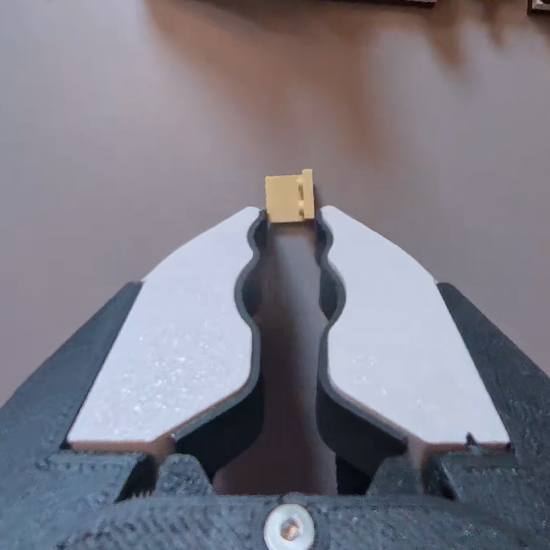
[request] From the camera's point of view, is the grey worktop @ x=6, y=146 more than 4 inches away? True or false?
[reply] true
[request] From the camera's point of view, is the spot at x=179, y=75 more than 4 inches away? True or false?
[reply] true
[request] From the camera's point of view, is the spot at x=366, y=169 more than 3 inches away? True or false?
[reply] true
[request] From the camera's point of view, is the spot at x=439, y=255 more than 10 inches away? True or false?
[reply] false
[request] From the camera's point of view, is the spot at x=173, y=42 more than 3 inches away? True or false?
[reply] true
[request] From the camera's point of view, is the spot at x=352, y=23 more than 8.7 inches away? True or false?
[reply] false
